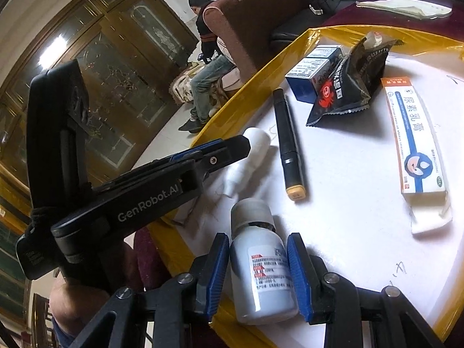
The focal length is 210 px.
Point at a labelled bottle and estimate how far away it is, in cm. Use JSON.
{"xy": [263, 292], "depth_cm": 9.0}
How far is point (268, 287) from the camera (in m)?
0.09
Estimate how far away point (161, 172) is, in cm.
8.1
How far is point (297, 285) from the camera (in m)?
0.09
